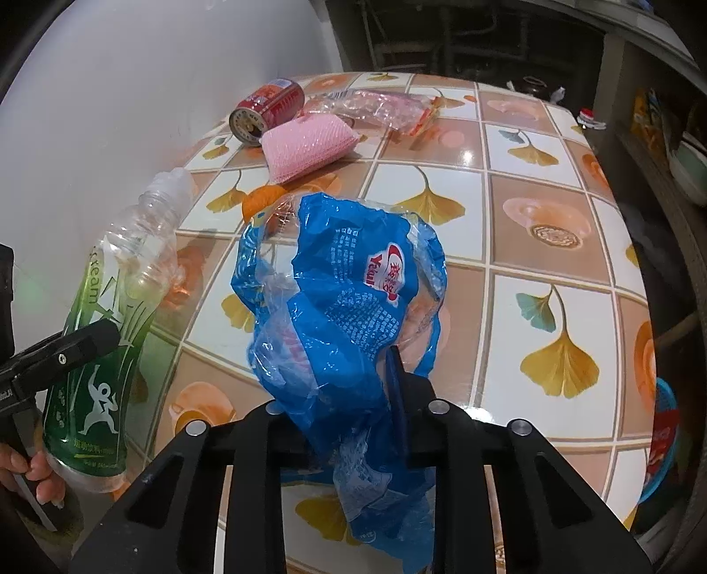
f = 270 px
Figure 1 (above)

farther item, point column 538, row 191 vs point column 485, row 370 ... point column 538, row 191
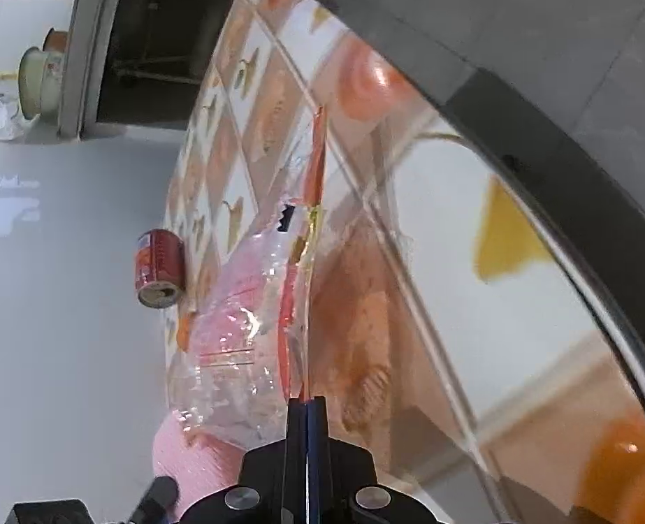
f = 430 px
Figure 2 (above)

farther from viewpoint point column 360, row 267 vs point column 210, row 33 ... point column 210, row 33
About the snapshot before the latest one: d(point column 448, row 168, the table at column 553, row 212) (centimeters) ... 9
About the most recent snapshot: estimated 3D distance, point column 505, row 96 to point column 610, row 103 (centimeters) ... 21
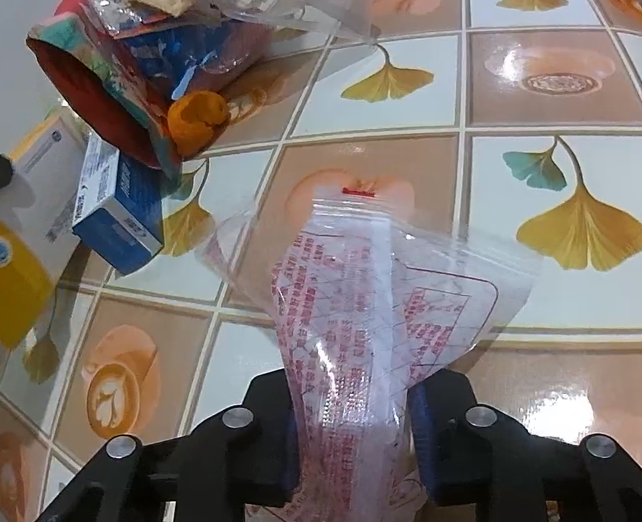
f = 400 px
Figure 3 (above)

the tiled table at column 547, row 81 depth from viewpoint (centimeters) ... 17
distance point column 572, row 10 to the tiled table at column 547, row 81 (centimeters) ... 9
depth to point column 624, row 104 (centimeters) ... 14
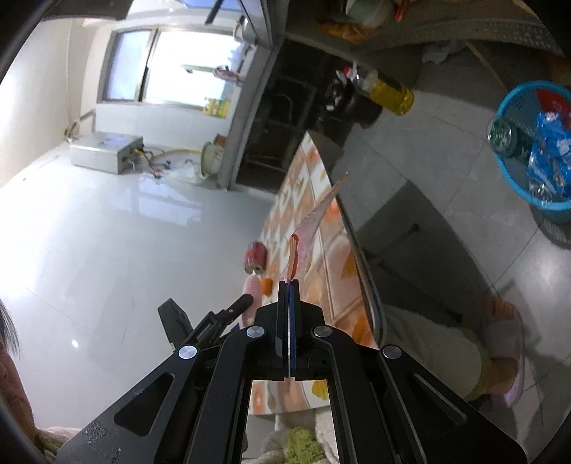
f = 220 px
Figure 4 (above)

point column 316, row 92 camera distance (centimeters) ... 122
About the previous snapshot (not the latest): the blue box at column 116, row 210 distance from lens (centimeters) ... 18
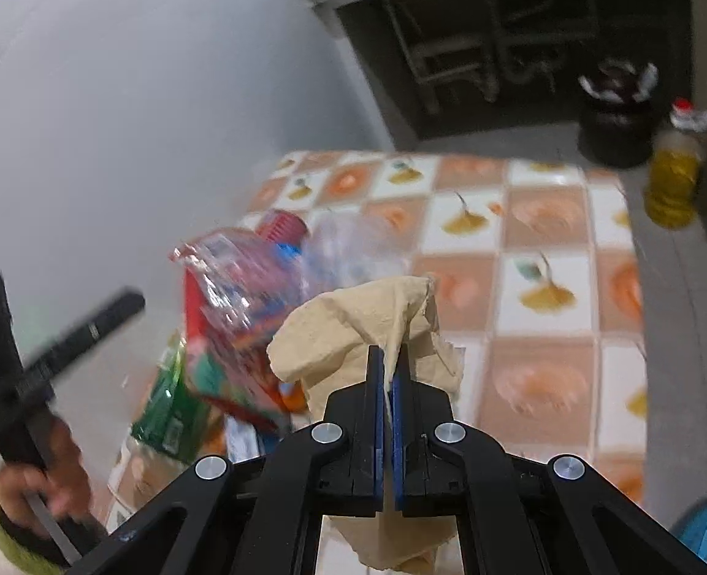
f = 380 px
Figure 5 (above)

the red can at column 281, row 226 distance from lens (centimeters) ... 46
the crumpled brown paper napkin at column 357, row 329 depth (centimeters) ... 13
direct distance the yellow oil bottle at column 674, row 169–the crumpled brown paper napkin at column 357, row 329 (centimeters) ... 97
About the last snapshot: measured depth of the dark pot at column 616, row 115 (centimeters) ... 78
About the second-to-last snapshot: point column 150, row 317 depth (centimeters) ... 60
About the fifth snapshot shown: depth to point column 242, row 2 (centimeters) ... 62
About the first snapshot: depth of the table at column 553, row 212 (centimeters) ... 16
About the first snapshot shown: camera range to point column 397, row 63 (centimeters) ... 102
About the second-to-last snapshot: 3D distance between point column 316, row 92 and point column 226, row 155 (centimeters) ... 71
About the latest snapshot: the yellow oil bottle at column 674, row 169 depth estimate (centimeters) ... 64
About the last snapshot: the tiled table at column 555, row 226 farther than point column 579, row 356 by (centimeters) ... 9
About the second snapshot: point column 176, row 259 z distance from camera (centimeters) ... 53
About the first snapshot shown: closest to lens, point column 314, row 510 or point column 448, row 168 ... point column 314, row 510
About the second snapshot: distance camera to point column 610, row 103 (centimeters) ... 48
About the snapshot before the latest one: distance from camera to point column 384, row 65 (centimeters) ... 70
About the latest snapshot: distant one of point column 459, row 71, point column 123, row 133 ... point column 459, row 71
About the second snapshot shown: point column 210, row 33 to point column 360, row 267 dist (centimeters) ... 154
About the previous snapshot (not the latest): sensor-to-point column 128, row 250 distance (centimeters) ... 74
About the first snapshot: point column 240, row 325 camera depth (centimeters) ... 16
